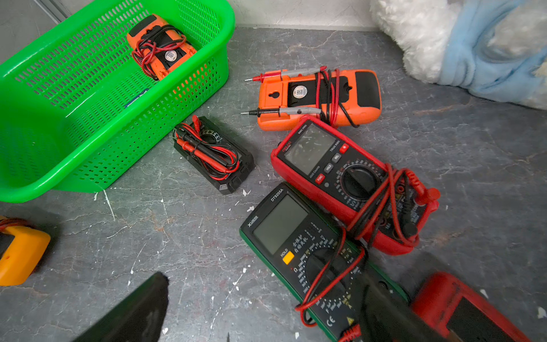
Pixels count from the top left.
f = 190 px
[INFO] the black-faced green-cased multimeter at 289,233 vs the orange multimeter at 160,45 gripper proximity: black-faced green-cased multimeter
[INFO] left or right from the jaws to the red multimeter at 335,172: right
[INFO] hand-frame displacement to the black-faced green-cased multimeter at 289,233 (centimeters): right by 2.8, down by 7.0, forward by 10.5
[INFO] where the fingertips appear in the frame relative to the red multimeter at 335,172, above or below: below
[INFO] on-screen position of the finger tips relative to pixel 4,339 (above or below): above
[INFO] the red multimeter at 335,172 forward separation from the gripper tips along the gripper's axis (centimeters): 13.2
